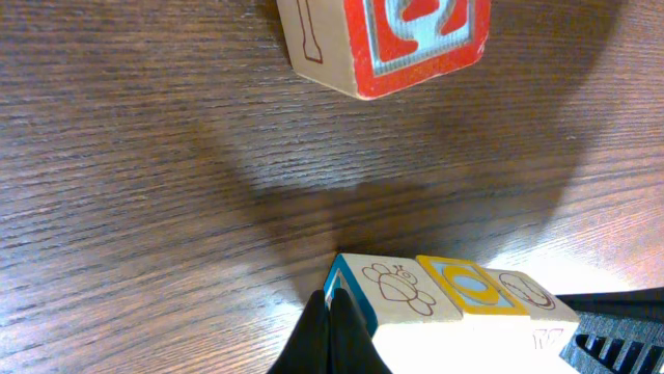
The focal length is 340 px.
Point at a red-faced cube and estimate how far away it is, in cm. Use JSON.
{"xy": [369, 46], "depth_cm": 5.5}
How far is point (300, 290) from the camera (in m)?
0.114
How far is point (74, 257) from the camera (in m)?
0.077
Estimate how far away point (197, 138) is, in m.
0.079
